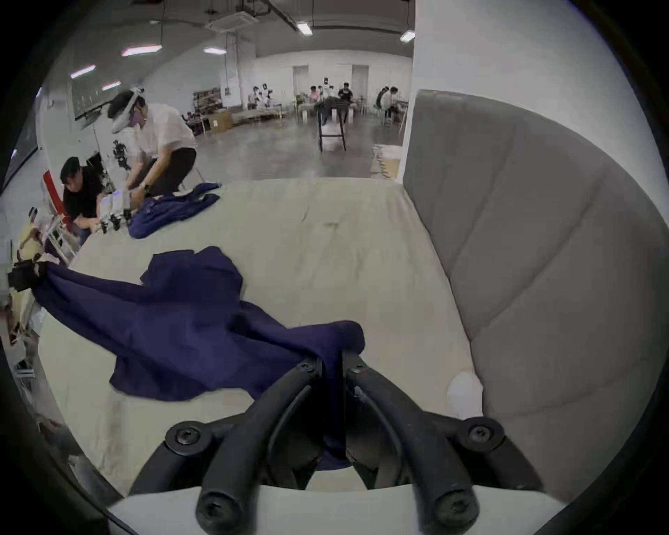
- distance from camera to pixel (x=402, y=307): 36.4 cm
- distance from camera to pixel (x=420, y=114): 45.1 cm
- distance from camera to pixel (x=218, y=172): 230.0 cm
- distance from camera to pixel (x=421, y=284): 40.0 cm
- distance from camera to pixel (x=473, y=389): 21.5 cm
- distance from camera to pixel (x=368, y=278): 41.0 cm
